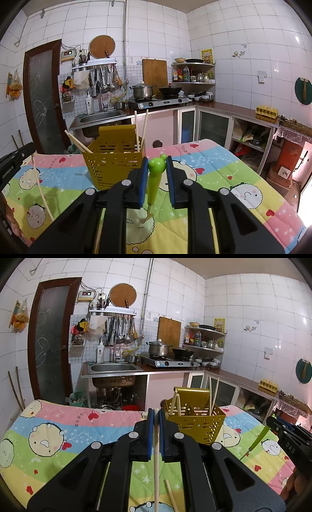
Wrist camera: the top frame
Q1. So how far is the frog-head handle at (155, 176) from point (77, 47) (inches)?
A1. ~69.7 in

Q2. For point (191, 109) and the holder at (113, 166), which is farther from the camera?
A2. point (191, 109)

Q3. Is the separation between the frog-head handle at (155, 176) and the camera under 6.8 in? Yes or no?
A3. yes

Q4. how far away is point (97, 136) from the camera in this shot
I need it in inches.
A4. ~43.1 in

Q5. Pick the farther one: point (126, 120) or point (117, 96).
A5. point (117, 96)

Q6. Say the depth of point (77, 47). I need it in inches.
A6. ~41.1 in

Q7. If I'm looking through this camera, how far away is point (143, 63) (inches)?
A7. ~62.4 in

